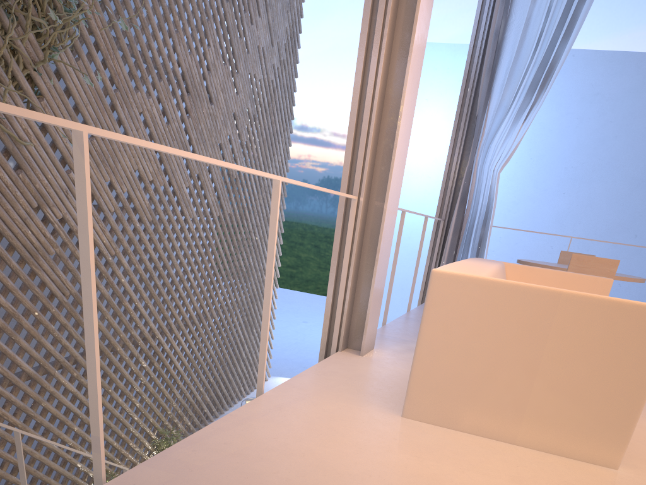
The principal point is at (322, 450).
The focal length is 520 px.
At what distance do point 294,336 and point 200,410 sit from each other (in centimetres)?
410

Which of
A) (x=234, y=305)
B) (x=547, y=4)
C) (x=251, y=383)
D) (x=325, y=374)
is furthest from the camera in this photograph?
(x=251, y=383)

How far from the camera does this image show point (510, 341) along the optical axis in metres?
1.13

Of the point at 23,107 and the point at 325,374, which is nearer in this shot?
the point at 325,374

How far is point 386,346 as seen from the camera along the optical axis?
1979mm

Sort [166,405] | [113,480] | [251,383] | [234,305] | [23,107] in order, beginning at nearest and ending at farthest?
[113,480] < [23,107] < [166,405] < [234,305] < [251,383]

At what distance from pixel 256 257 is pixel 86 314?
4.67 meters

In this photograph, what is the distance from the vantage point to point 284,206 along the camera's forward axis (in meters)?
5.29

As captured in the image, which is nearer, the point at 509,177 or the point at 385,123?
the point at 385,123

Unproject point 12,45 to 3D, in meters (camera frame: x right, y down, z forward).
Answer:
(-1.19, -1.56, 1.99)

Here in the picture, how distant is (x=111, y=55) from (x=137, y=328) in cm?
139

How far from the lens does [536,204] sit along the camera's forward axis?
8320 millimetres

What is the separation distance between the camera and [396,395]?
1.43 metres

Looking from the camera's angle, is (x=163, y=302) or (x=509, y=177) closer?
(x=163, y=302)

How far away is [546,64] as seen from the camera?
2.79m

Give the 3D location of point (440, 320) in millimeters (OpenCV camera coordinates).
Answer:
(262, -293, 1164)

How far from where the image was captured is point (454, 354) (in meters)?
1.18

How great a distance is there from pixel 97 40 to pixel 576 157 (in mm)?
7837

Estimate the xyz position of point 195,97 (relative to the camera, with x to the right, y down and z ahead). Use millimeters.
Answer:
(-804, -2237, 3285)

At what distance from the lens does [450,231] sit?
10.3ft

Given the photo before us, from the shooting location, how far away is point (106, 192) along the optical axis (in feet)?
8.77

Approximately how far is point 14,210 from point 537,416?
2.22 meters

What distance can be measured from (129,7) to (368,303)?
7.14 feet
